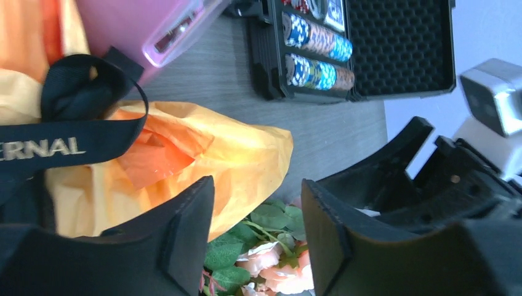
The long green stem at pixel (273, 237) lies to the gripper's right.
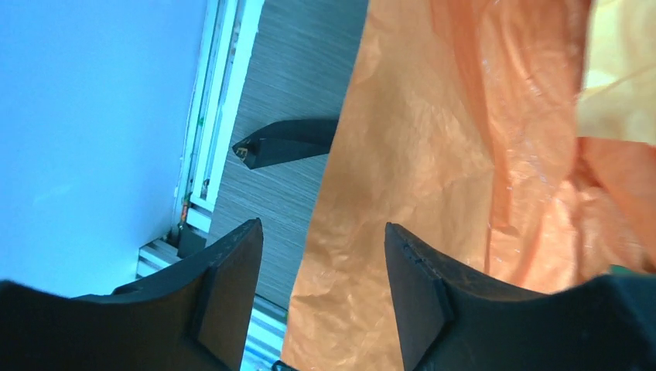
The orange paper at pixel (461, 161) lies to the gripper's right.
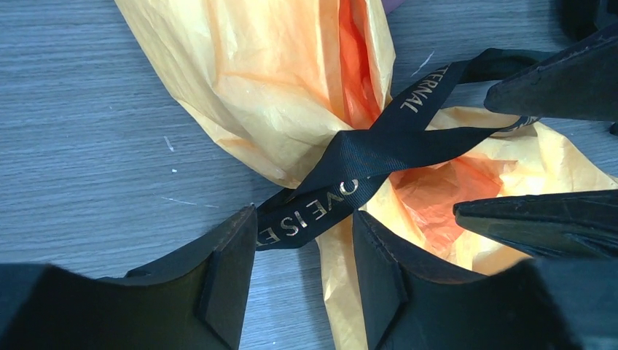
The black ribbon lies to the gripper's right.
